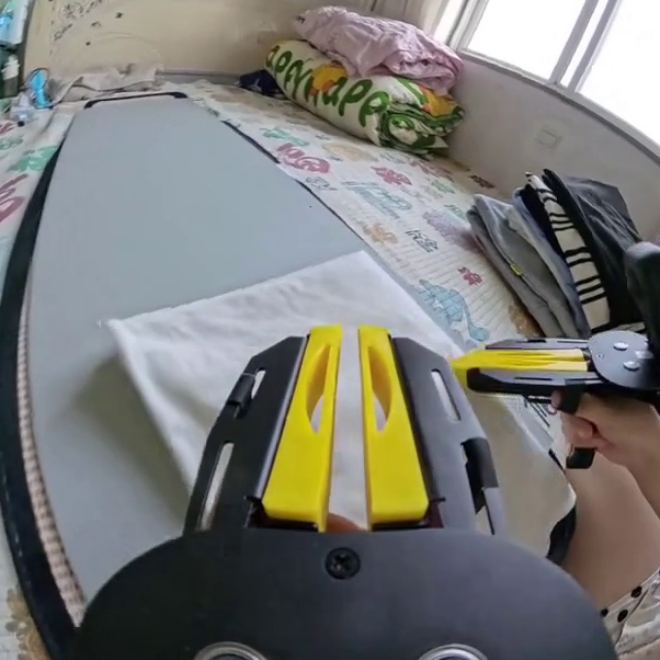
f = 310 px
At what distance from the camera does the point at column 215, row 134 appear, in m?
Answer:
0.887 meters
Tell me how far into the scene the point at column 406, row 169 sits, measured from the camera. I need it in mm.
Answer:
1271 millimeters
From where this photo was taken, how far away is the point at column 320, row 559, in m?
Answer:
0.049 meters
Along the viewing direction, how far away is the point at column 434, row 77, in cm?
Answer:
137.0 centimeters
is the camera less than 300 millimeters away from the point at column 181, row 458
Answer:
yes
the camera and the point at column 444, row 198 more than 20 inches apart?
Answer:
yes
